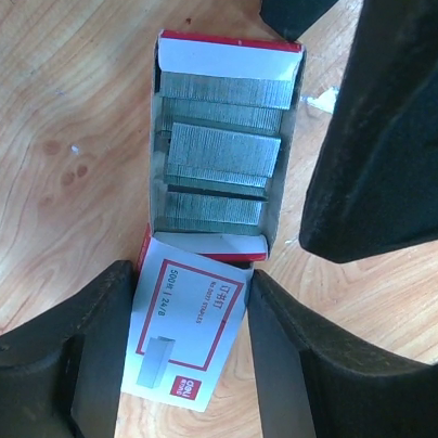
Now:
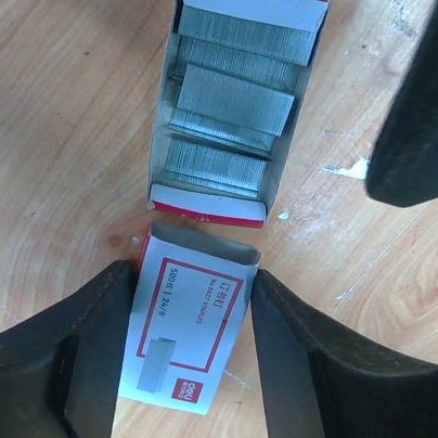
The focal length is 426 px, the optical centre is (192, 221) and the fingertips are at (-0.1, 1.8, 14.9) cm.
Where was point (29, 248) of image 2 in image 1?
out of view
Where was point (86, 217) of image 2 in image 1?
[20, 116]
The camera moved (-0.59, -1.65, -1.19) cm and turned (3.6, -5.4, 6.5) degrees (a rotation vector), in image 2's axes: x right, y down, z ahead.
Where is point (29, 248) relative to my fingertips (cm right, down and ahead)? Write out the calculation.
Same point in image 1: out of view, so can't triangulate
Estimated depth ≈ 14.8 cm
Right of the camera = (x - centre x) * depth / focal length = (29 - 192) * 14.8 / 426 = -5.7 cm
Down from the camera = (y - centre y) * depth / focal length = (248 - 221) * 14.8 / 426 = 0.9 cm
From the fingertips = (right, down, depth) - fingertips = (-5.7, 0.9, 14.8) - (-0.1, 1.8, 14.9) = (-5.6, -0.9, -0.1) cm
Is that point where the fingertips would close? no
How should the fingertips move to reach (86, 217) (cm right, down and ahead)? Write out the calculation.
Same point in image 1: (20, 116)
Lens distortion: small
With the camera's turn undone = (20, 116) rotated by (-3.6, 5.4, -6.5) degrees = (58, 164)
Disparity in y = 164 - 217 = -53 px
Pixels from centre = 164 - 221 = -57 px
Depth = (focal length * move down - pixels from centre * move ahead) / disparity = (426 * (-1.65) - (-57) * (-1.19)) / (-53) = (-702.9 - 67.83) / (-53) = -770.73 / (-53) = 14.5 cm
Right of the camera = (x - centre x) * depth / focal length = (86 - 192) * 14.5 / 426 = -3.6 cm
Down from the camera = (y - centre y) * depth / focal length = (217 - 221) * 14.5 / 426 = -0.1 cm
From the fingertips = (right, down, depth) - fingertips = (-3.6, -0.1, 14.5) - (-0.1, 1.8, 14.9) = (-3.5, -1.9, -0.4) cm
Is that point where the fingertips would close? maybe
